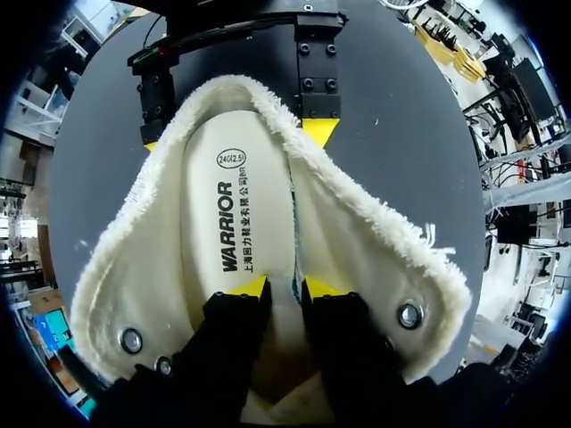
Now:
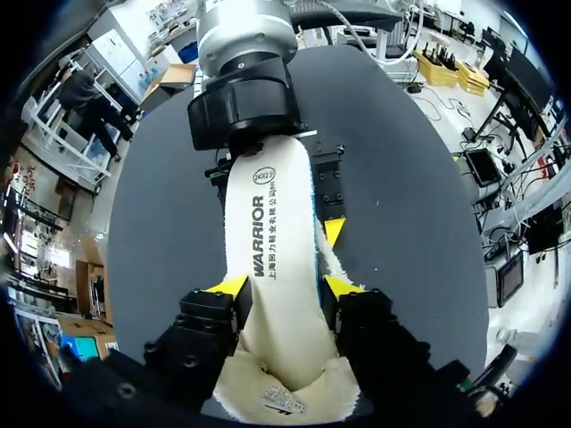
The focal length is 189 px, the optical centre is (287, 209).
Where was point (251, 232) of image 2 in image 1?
moved
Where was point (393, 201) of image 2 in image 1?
[397, 127]
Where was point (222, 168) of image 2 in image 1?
[151, 49]
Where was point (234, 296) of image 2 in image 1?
on the gripper
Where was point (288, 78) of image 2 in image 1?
out of view
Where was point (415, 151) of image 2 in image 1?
[422, 82]
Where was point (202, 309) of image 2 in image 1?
on the gripper
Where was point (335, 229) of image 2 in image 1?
[320, 138]
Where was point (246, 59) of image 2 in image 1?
out of view
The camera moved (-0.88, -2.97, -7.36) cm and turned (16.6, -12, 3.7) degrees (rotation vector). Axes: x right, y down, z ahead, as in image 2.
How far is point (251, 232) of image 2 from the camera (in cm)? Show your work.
Same point in image 1: it moved, so can't triangulate
Estimated depth ≈ 12.5 cm
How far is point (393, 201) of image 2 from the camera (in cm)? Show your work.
Same point in image 1: (397, 127)
Lens distortion: too large to triangulate
Estimated depth ≈ 19.4 cm
